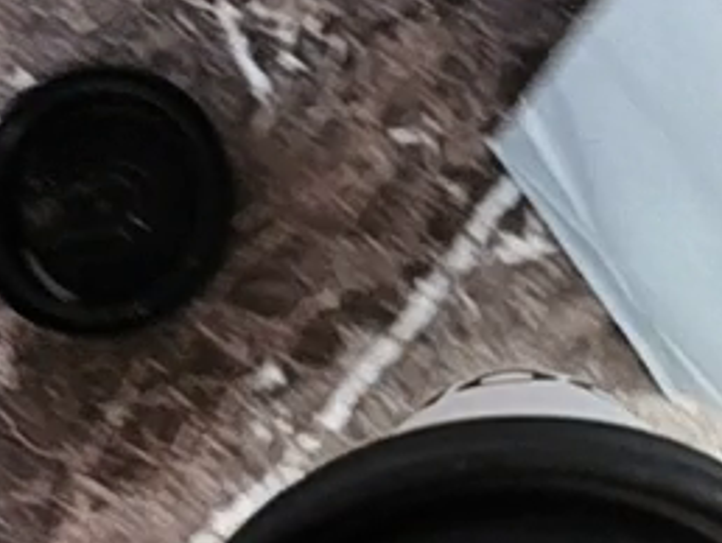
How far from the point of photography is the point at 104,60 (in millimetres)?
333

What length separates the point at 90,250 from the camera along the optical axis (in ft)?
1.037

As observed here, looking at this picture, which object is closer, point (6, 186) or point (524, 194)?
point (6, 186)

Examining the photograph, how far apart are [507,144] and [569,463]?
233mm

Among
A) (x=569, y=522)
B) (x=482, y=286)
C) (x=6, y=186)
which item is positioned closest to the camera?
(x=569, y=522)

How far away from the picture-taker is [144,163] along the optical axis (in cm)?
31.9

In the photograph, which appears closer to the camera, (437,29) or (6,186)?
(6,186)

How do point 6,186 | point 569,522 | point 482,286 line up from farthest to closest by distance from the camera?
point 482,286
point 6,186
point 569,522

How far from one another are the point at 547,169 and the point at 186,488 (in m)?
0.160

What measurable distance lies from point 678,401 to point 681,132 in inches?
6.21

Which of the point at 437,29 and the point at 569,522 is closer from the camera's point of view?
the point at 569,522

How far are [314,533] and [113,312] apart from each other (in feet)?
0.730

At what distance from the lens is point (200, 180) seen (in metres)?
0.313

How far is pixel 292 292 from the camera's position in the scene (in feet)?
1.074

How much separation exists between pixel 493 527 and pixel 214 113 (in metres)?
0.263

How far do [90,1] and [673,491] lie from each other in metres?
0.302

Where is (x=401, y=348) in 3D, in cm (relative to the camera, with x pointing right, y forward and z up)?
(1.4, 32.7, -2.6)

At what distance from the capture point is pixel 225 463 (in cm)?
32.1

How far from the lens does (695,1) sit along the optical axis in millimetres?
159

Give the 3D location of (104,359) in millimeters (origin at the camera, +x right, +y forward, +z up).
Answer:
(-89, 324, -30)

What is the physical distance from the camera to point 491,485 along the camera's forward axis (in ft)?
0.306

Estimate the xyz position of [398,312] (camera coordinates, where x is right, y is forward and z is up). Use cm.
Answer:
(1.3, 32.8, -1.4)

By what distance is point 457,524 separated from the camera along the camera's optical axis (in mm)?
92
